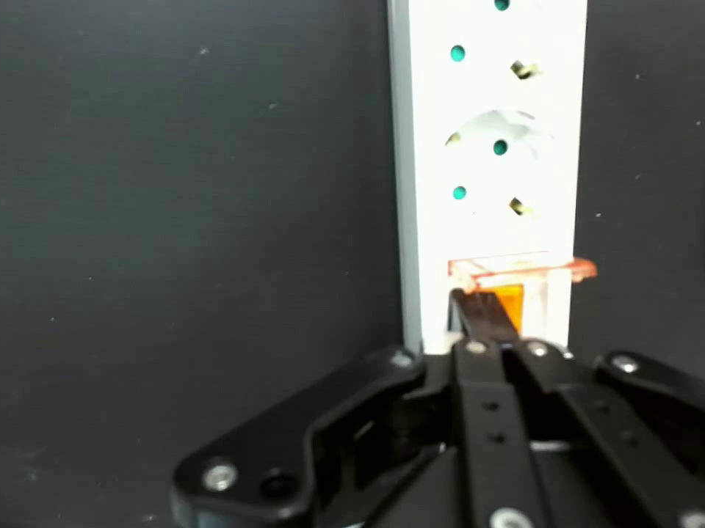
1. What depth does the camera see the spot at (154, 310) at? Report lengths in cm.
That's 19.7 cm.
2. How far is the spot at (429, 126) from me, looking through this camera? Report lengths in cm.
Approximately 15.3 cm.
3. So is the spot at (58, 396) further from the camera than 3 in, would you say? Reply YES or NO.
YES.
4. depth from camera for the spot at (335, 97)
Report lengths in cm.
That's 18.1 cm.
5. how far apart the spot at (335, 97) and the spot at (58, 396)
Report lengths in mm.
approx 148 mm
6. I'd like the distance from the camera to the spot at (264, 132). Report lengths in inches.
The depth is 7.2 in.
